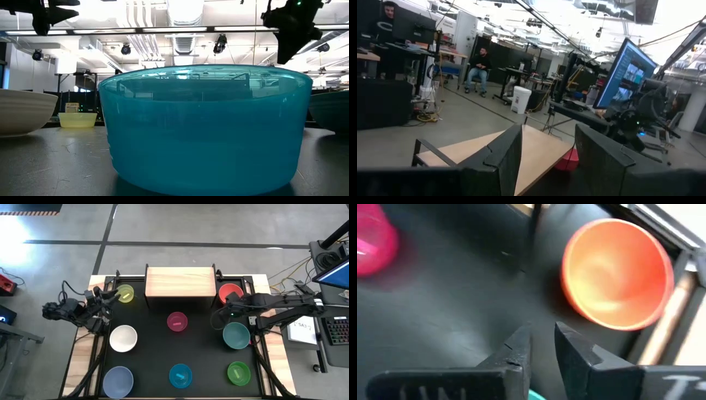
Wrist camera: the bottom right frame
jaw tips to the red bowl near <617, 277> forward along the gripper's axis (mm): 193
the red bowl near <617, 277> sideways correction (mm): right: 132
